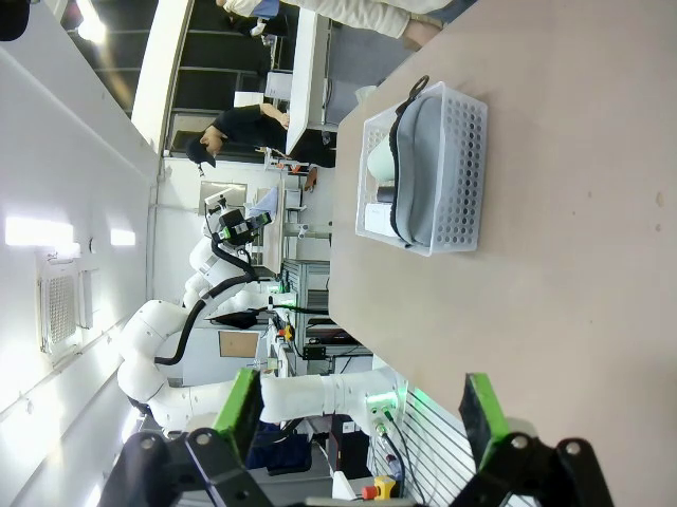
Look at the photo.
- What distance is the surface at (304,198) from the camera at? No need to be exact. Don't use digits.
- five hundred twenty-four centimetres
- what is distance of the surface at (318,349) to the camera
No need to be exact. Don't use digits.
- two hundred forty-six centimetres
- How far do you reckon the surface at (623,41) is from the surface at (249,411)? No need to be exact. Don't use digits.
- thirty-nine centimetres
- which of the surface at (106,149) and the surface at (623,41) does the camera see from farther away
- the surface at (106,149)
